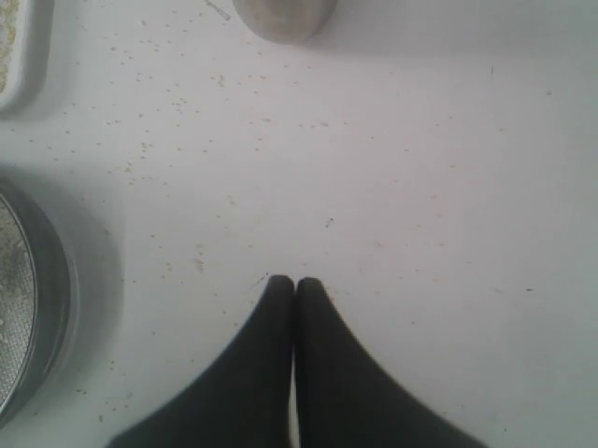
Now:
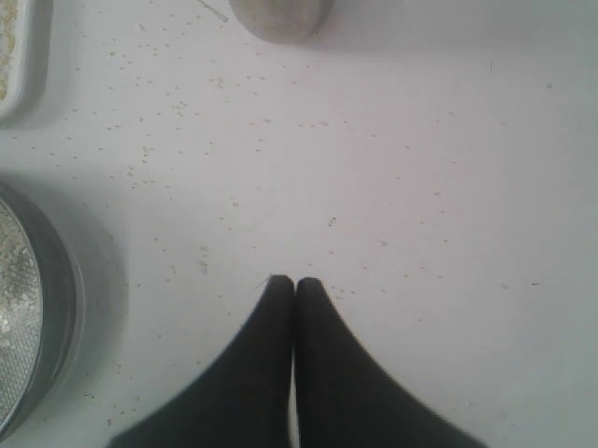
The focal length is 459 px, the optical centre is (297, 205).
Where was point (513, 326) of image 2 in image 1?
[507, 331]
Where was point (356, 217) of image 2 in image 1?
[354, 219]
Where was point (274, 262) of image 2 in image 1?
[269, 262]
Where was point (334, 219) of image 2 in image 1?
[331, 220]
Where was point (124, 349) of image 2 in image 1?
[118, 345]
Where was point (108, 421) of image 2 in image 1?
[100, 417]
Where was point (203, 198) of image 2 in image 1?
[201, 196]
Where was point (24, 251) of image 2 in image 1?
[19, 244]
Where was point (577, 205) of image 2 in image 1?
[574, 213]
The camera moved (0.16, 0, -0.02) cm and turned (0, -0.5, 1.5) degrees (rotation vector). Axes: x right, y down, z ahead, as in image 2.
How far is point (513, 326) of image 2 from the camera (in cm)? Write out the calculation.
In image 1: (507, 331)
Lens distortion: small
Corrected for the turn = (507, 331) rotated by (0, 0.5, -1.5) degrees = (515, 326)
Shift in x = 515 - 513 = 2 px, too small to triangulate
Depth ≈ 31.0 cm
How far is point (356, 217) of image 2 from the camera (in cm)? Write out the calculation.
In image 1: (354, 219)
Lens distortion: small
Corrected for the turn = (354, 219) rotated by (0, 0.5, -1.5) degrees = (358, 217)
Shift in x = 358 - 356 = 2 px, too small to triangulate
Depth ≈ 32.6 cm
